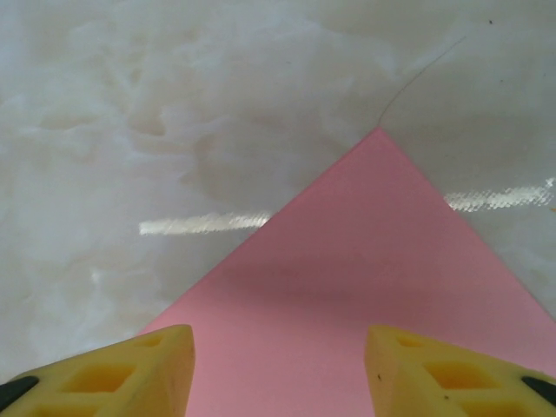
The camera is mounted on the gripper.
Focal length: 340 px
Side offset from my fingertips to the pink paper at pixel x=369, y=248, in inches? right: 1 in
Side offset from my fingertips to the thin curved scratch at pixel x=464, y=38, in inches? right: 2 in
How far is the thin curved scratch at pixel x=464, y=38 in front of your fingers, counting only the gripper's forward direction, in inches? 2 in
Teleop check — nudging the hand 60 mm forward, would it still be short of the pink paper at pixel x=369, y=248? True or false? false
